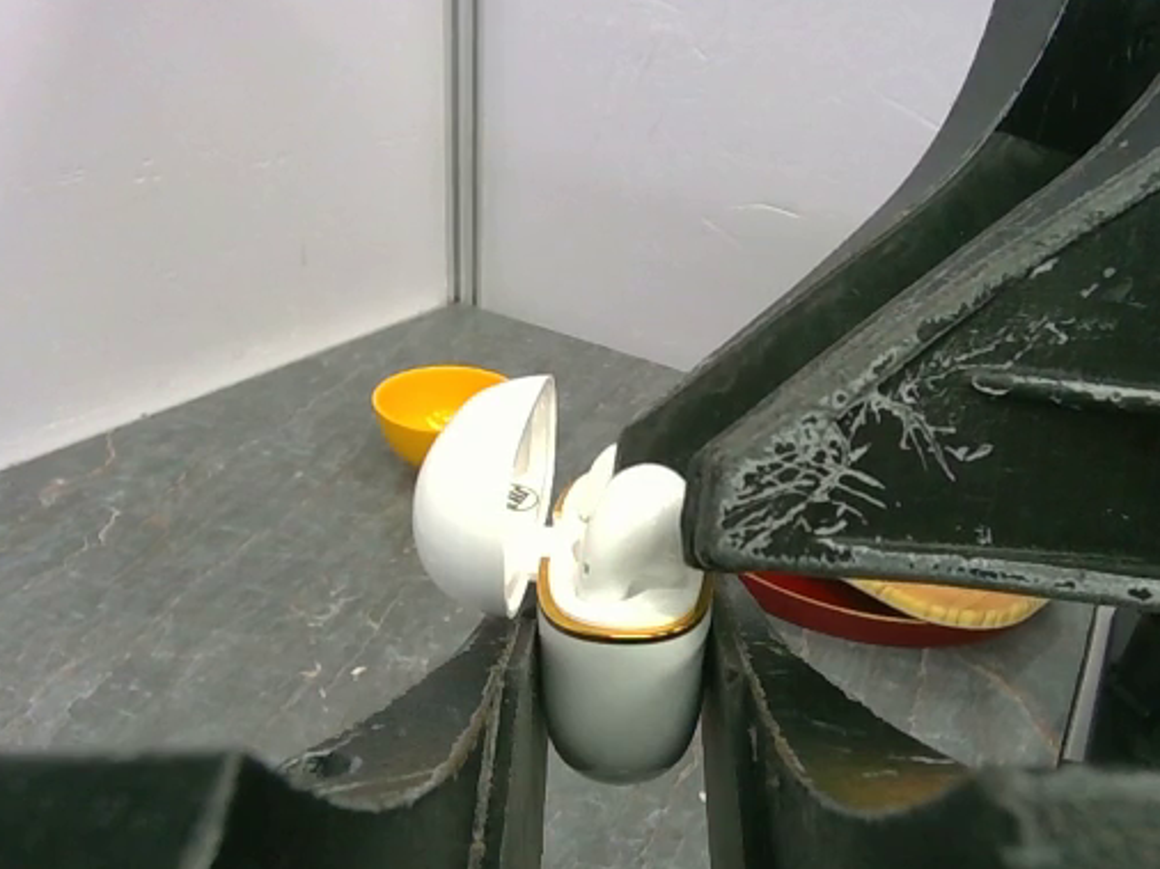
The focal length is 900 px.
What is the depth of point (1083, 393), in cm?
10.4
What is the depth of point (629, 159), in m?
0.89
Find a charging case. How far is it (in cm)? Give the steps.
Location: (620, 599)
Edges: (466, 405), (696, 720)
Apparent size = √((696 − 466)² + (720 − 405)²) = 390 px
Actual size ≈ 5.1 cm
Distance = focal length × actual size / apparent size = 900 × 5.1 / 390 = 11.8 cm
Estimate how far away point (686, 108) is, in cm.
84.3
